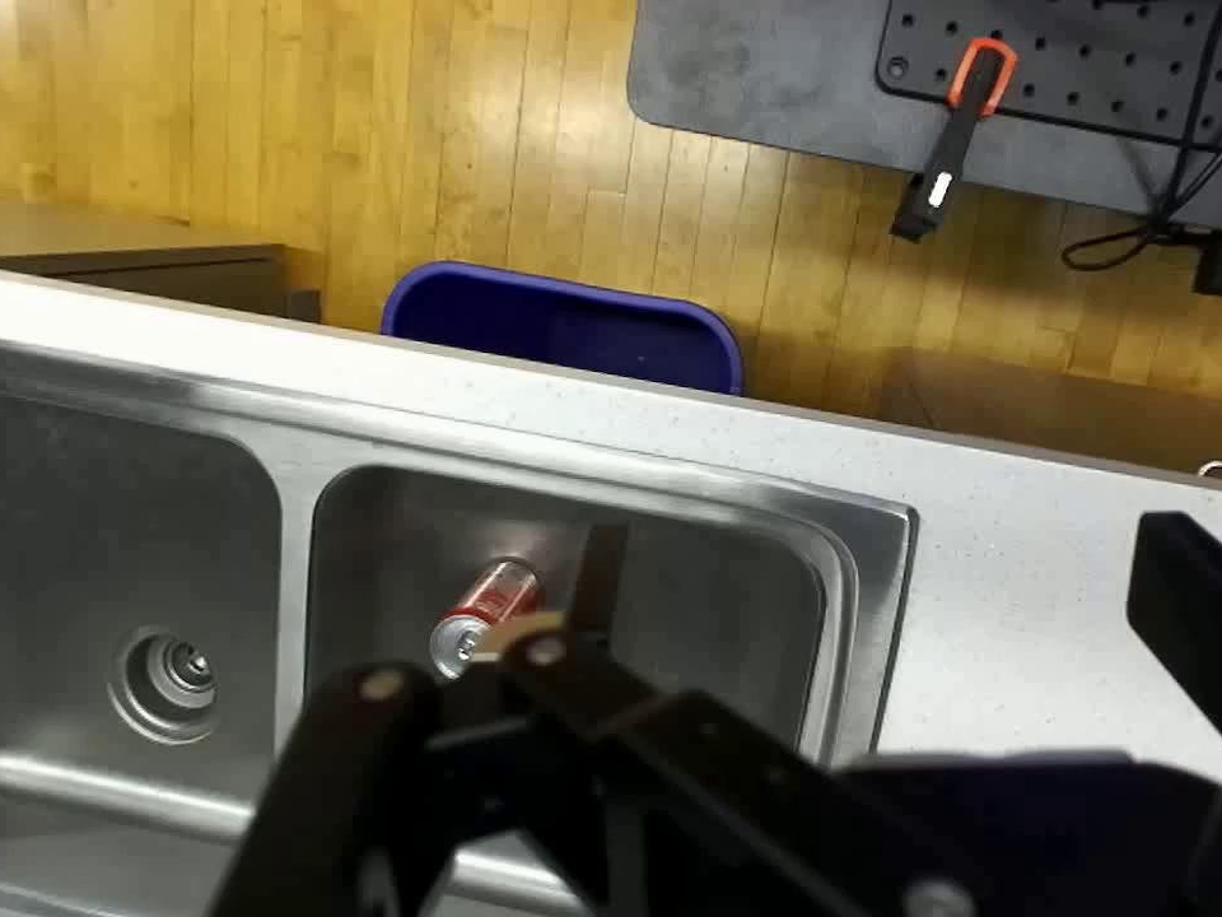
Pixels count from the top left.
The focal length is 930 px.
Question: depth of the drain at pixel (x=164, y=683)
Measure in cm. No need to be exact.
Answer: The camera is 81 centimeters from the drain at pixel (x=164, y=683).

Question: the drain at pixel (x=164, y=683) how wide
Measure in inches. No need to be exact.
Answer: Around 3 inches, I'd say.

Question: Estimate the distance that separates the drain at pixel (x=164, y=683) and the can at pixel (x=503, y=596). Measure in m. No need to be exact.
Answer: About 0.33 meters apart.

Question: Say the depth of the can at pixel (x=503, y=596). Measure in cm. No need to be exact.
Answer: Approximately 75 centimeters.

